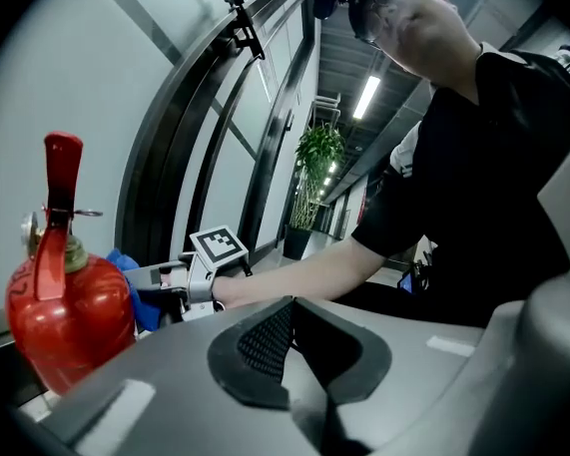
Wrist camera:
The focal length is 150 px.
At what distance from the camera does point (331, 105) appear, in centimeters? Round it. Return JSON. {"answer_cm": 253}
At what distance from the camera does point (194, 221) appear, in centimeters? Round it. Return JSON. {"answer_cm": 46}
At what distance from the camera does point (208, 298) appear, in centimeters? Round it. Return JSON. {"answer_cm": 17}
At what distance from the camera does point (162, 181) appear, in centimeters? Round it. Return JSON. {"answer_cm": 37}
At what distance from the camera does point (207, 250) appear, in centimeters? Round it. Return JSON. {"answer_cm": 19}
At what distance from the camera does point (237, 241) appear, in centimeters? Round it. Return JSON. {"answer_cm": 23}
